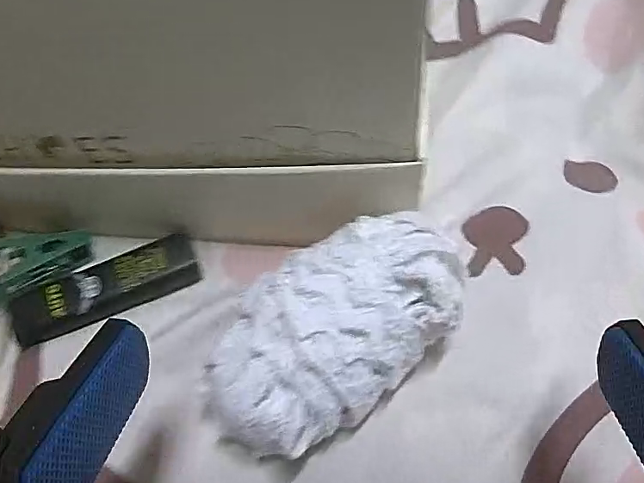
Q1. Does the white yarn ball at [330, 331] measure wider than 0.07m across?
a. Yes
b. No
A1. b.

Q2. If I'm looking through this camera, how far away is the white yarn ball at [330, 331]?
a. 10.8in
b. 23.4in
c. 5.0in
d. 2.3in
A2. c.

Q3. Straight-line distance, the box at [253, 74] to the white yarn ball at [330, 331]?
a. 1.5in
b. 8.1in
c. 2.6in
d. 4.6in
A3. c.

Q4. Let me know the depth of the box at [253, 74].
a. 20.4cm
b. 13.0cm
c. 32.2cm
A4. b.

